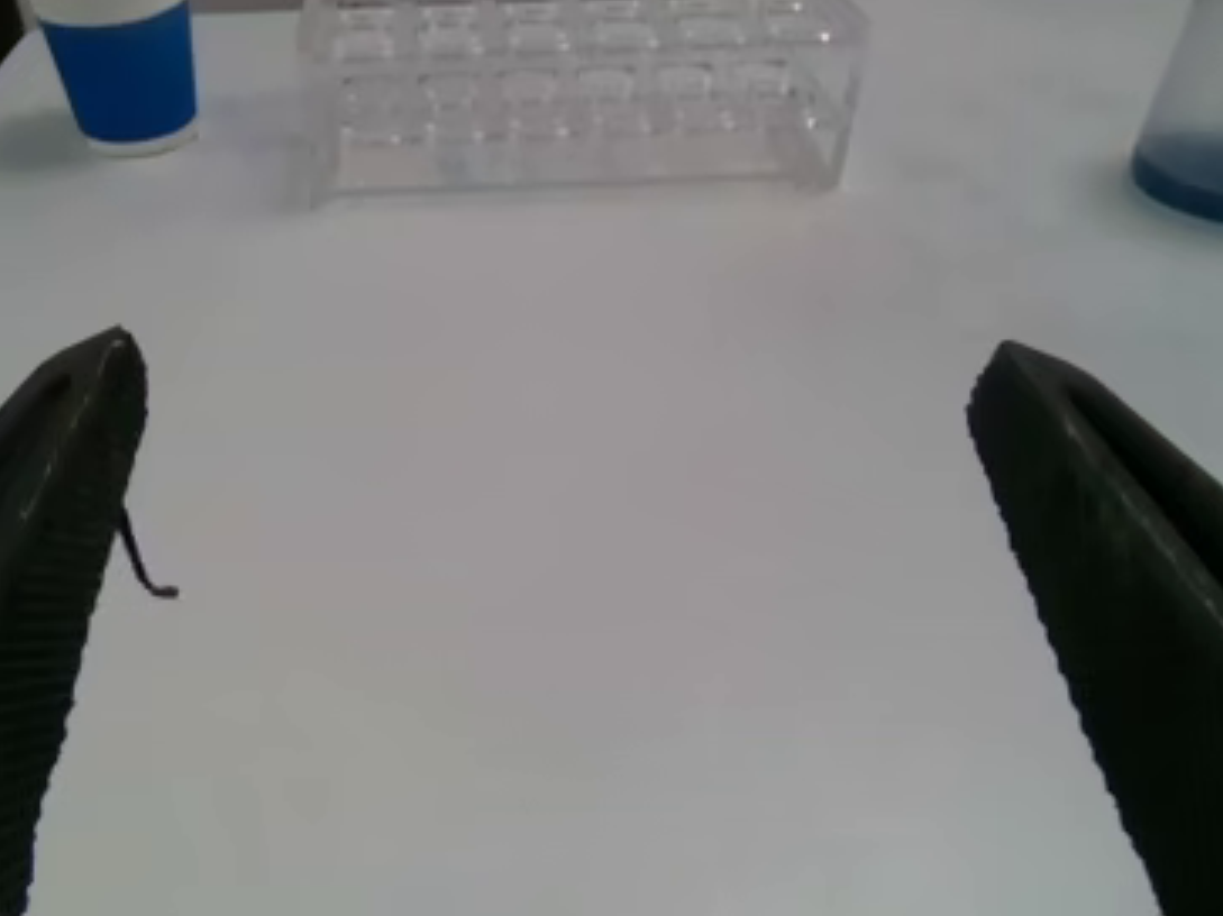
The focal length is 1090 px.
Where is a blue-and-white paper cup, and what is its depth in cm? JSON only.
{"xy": [112, 11], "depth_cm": 48.1}
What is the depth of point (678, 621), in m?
0.306
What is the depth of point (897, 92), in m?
0.557
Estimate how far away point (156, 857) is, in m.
0.258
